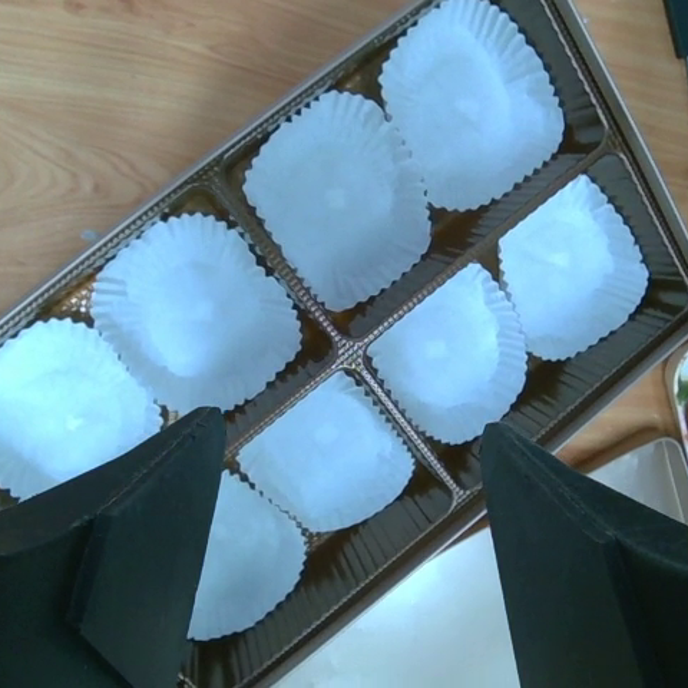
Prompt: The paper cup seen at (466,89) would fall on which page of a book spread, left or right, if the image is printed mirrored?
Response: left

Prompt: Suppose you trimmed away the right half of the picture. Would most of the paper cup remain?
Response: no

